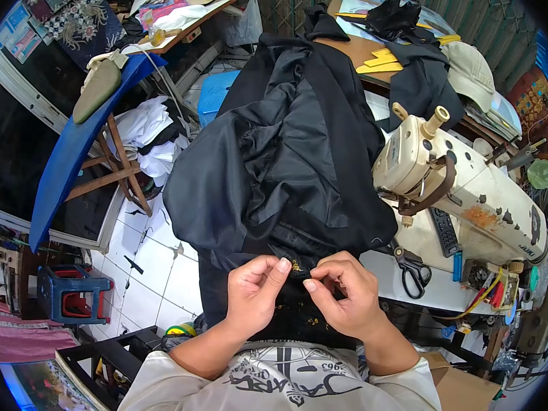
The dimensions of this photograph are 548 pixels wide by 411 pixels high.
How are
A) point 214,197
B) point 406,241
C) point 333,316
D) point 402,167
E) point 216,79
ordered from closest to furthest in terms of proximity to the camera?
point 402,167, point 333,316, point 214,197, point 406,241, point 216,79

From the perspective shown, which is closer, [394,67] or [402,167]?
[402,167]

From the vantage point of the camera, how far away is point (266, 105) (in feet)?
1.198

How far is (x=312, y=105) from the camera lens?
1.123ft

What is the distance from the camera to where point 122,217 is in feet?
4.119

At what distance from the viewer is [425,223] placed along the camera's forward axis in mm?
355

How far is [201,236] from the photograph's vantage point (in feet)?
0.894

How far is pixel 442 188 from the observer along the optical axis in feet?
0.454

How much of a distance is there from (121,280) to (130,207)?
1.776ft

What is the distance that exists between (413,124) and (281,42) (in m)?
0.378

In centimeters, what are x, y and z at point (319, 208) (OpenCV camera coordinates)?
(5.7, 0.3, 26.0)

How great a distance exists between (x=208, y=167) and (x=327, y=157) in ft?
0.607

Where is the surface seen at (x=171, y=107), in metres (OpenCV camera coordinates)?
(-0.539, -0.520, 0.935)

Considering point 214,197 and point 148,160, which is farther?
point 148,160

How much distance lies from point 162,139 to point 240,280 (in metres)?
0.976

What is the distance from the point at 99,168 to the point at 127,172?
0.537m

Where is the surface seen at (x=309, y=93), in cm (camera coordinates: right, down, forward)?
(6.6, -20.6, 34.7)

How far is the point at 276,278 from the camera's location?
0.232m

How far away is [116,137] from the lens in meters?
0.715

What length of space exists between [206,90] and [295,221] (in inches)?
34.10

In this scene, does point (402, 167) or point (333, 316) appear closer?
point (402, 167)

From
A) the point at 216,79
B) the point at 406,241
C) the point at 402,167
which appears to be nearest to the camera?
the point at 402,167

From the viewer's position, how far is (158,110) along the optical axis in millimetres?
884
